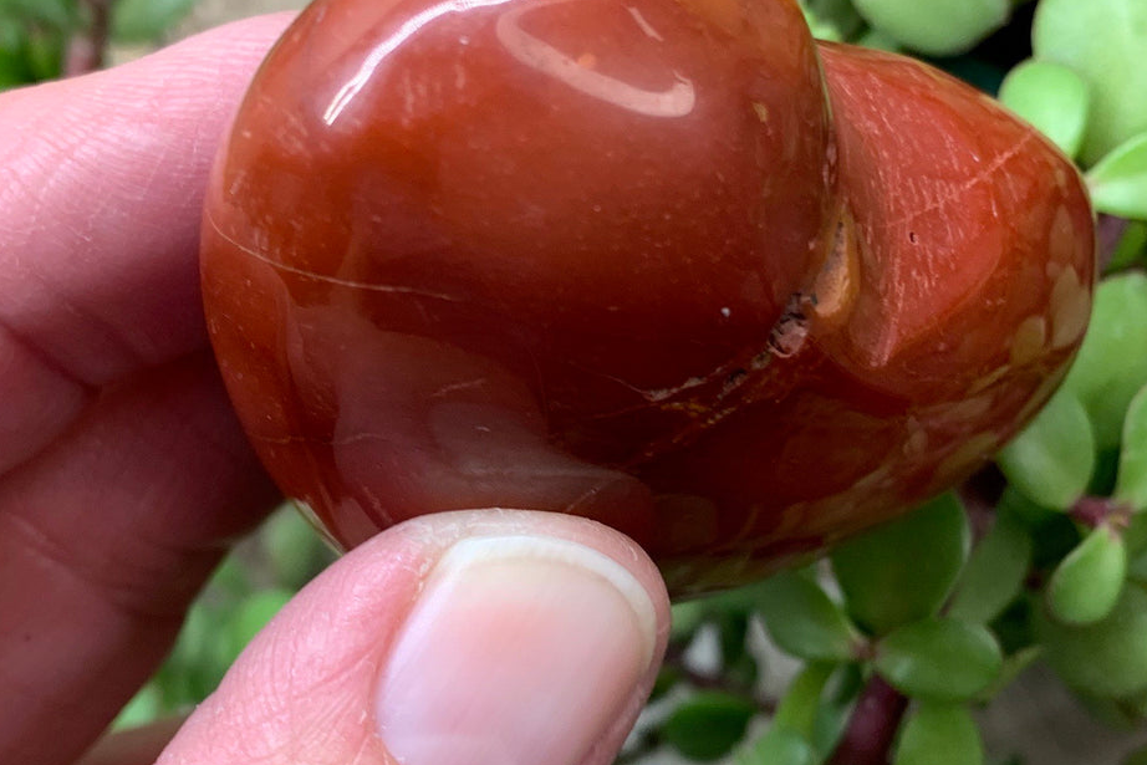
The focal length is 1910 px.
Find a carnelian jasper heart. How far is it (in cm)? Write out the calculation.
Position in the image: (627, 248)
Endpoints: (217, 183), (1087, 312)
Apparent size = √((1087 − 217)² + (312 − 183)²) = 880 px
True size ≈ 6.1 cm
Distance from the camera = focal length × true size ÷ apparent size = 1910 × 6.1 ÷ 880 = 13.2 cm
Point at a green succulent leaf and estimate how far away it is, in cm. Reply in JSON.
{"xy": [1127, 40], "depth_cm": 16.0}
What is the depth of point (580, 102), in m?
0.12
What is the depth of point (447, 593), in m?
0.14
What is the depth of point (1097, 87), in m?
0.16
